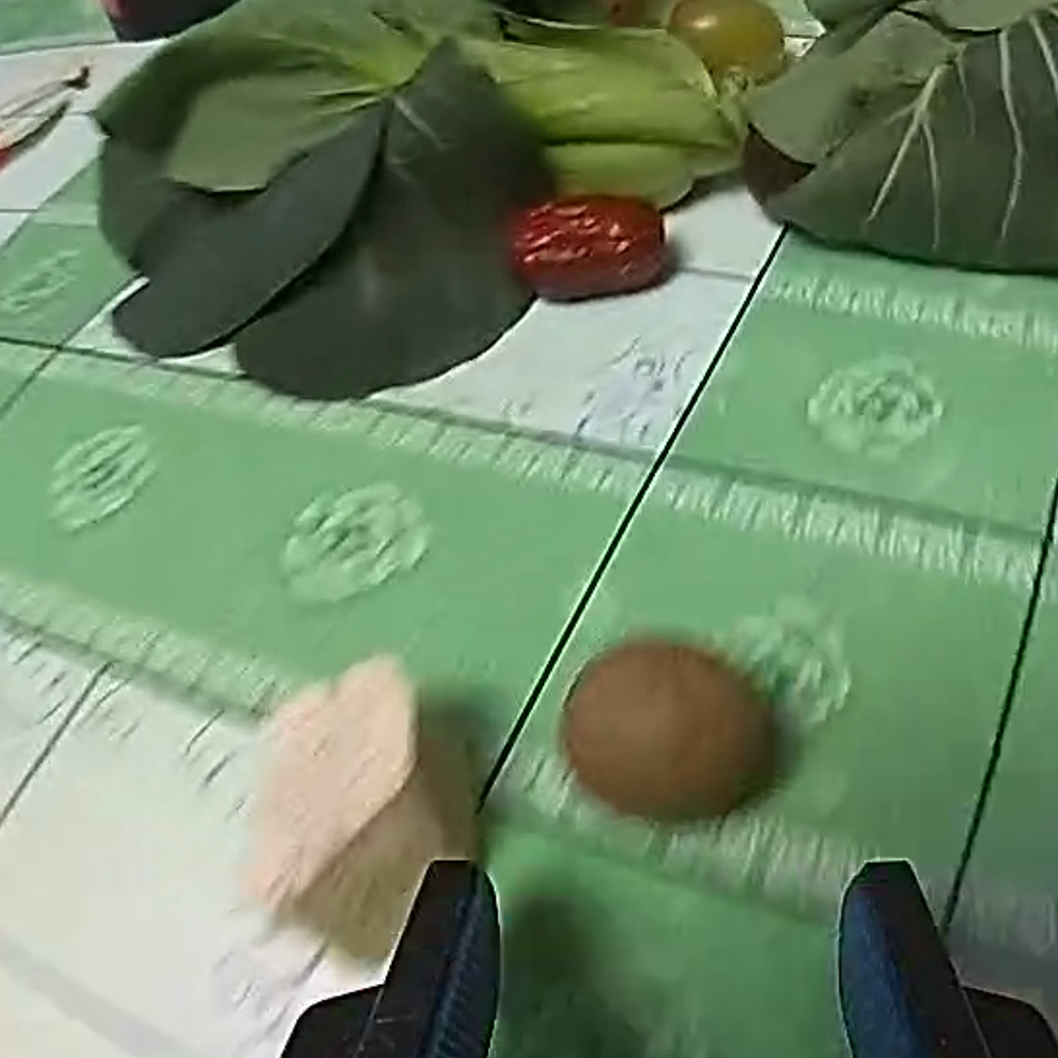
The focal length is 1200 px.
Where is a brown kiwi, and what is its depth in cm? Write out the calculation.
Location: (665, 729)
Edges: (560, 729), (774, 729)
Size in pixels = 774 - 560 = 214 px
Actual size ≈ 2.4 cm
Depth = focal length * actual size / size in pixels = 1200 * 2.4 / 214 = 13.5 cm
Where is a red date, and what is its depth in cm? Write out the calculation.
Location: (586, 247)
Edges: (511, 260), (668, 237)
Size in pixels = sqrt((668 - 511)^2 + (260 - 237)^2) = 159 px
Actual size ≈ 2.8 cm
Depth = focal length * actual size / size in pixels = 1200 * 2.8 / 159 = 21.1 cm
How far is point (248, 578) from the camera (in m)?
0.18
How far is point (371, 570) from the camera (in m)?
0.17
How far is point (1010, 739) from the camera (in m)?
0.14
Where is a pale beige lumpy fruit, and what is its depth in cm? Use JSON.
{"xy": [340, 787], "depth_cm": 12.8}
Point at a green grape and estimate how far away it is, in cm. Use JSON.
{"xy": [729, 26], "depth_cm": 23.1}
